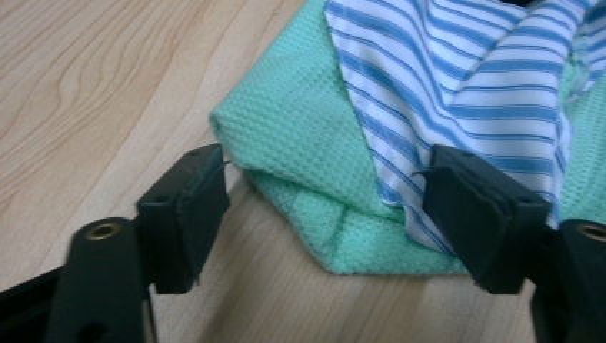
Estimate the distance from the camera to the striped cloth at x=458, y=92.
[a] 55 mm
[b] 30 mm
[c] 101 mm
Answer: c
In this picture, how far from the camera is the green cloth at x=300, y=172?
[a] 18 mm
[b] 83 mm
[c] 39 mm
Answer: b
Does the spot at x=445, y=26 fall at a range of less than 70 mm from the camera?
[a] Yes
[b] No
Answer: b
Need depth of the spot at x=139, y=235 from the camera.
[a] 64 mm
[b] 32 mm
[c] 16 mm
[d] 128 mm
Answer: a
